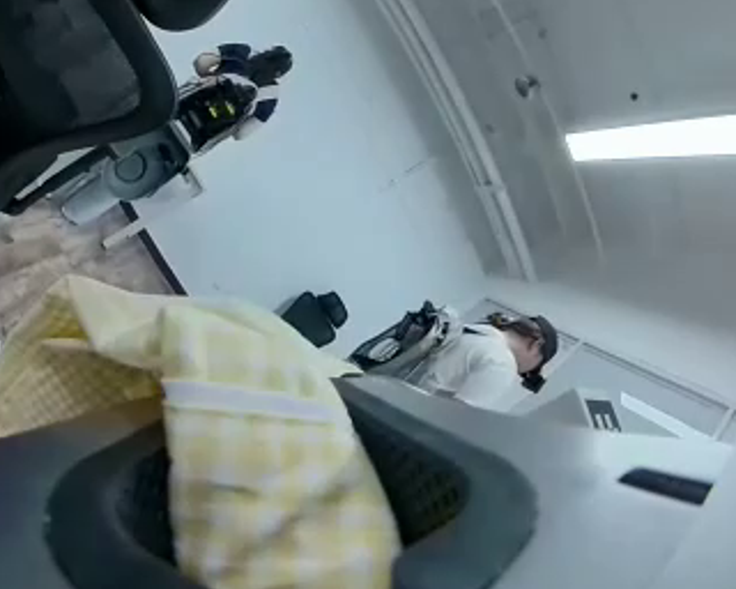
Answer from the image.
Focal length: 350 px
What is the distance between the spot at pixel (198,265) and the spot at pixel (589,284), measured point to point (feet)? 10.3 feet
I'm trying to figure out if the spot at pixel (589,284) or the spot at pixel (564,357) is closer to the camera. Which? the spot at pixel (564,357)
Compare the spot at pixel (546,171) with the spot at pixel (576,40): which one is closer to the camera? the spot at pixel (576,40)
